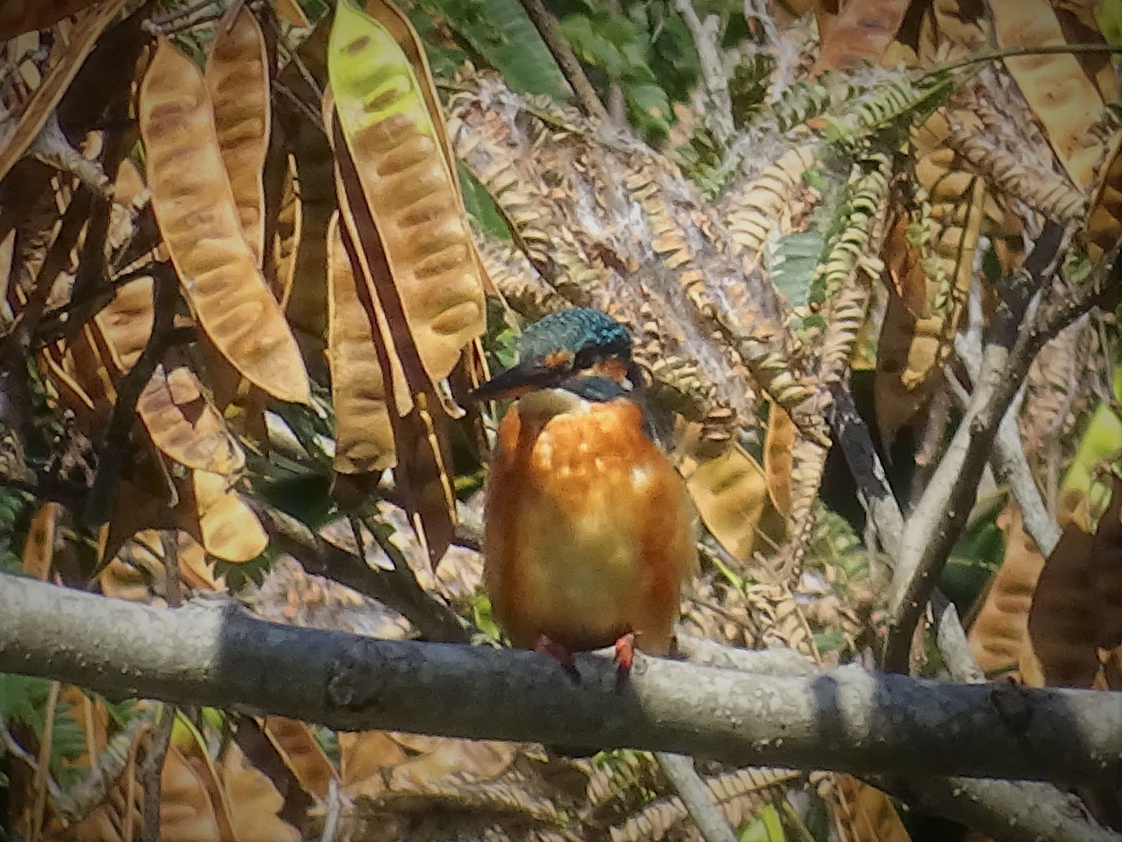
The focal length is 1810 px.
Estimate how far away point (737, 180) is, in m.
0.709
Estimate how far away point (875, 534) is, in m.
0.697
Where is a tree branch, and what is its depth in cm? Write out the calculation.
Position in the image: (978, 436)
Endpoints: (884, 665), (1063, 230)
Apparent size = sqrt((1063 - 884)^2 + (665 - 230)^2) = 470 px
Actual size: about 16.0 cm
Distance from the camera = focal length * actual size / apparent size = 1810 * 16.0 / 470 = 61.6 cm
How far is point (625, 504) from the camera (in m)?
0.622
